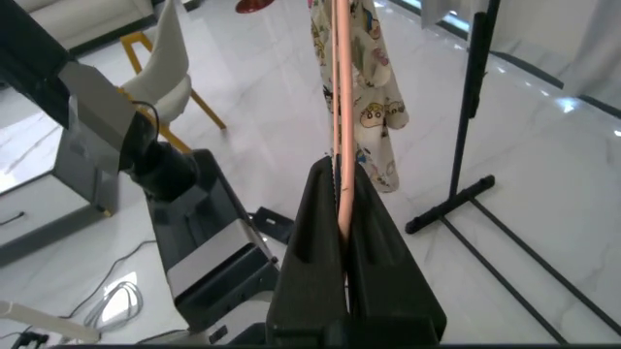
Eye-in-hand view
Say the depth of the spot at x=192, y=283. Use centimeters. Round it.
About 45 cm from the camera.
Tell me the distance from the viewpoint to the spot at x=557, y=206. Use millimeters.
The depth is 1107 mm.
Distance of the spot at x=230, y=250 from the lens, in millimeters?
The depth is 453 mm.
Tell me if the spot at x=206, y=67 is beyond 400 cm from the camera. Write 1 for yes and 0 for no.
0
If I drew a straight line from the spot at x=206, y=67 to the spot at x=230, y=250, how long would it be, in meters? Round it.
That's roughly 2.26 m.
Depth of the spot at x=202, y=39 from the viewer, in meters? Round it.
It's 2.76 m away.
